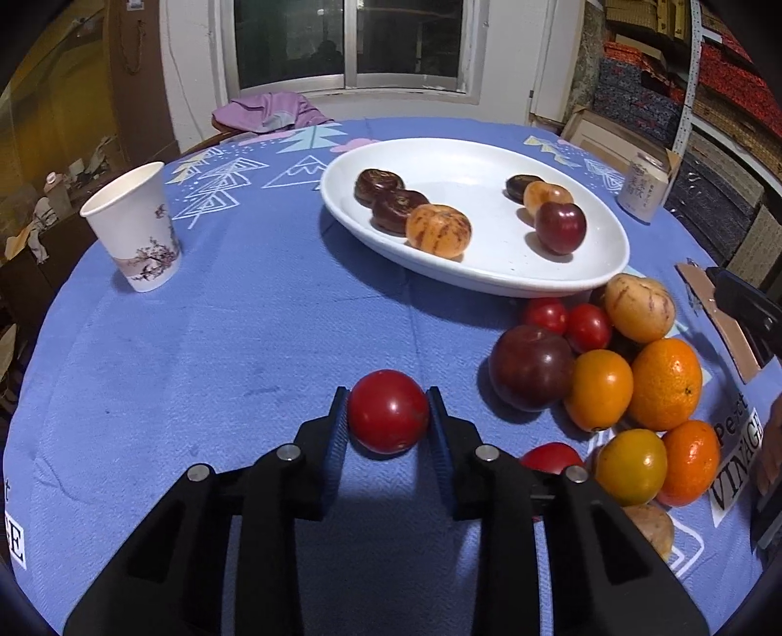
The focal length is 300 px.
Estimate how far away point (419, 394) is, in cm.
10.8
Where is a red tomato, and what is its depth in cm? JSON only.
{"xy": [388, 411], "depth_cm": 10.0}
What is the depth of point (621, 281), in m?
0.122
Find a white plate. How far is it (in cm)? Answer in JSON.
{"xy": [488, 279], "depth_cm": 13.5}
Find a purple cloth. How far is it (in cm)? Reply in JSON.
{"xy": [273, 112], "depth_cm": 77.1}
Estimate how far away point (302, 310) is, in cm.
16.7
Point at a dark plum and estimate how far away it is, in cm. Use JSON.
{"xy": [531, 366], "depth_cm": 10.9}
